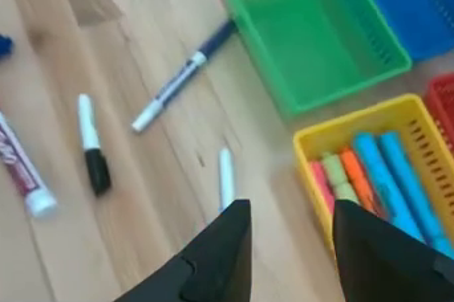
**If you cropped inward from the right edge of this photo, which would be cut off first, the red-capped marker at column 12, row 159 or the black-capped marker at column 92, row 147?**
the black-capped marker

**If the red-capped marker at column 12, row 159 were moved slightly rightward in the frame, would it get farther from the black-capped marker at column 92, row 147 in the image?**
no

